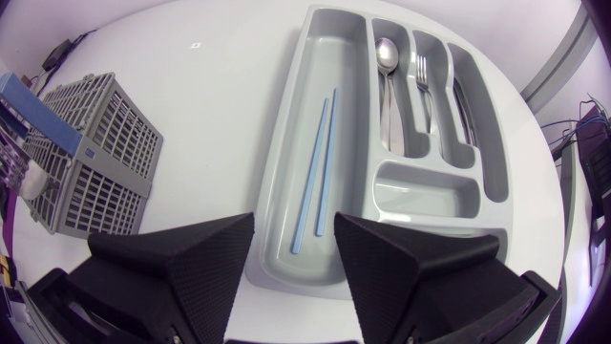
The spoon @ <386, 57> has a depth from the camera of 27cm.
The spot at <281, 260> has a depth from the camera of 18cm.
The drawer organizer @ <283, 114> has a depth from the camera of 19cm.
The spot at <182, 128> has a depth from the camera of 24cm.
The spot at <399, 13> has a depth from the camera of 37cm.
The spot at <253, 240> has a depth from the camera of 16cm.
